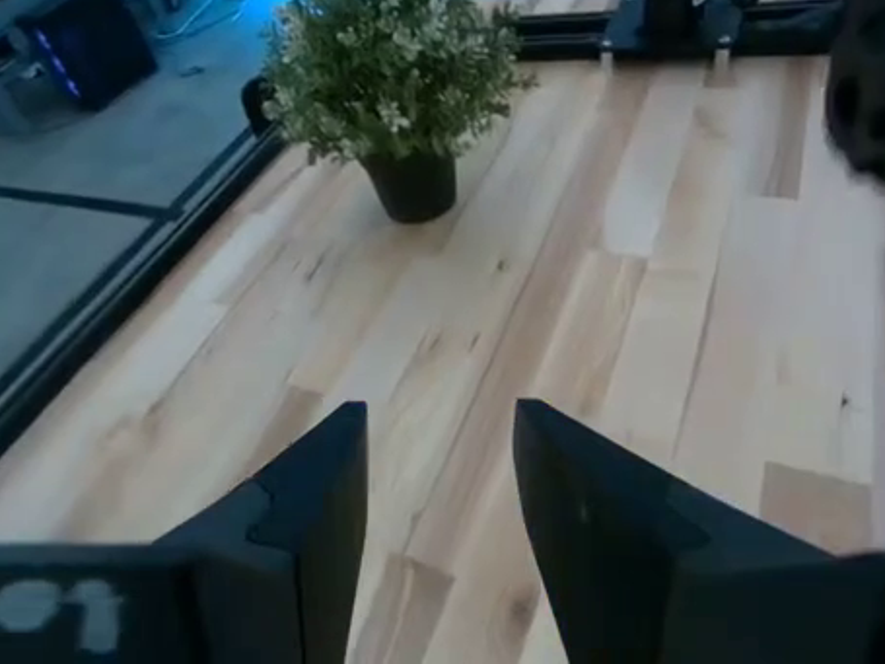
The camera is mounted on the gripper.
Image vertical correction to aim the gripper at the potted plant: up
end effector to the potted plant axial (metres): 0.342
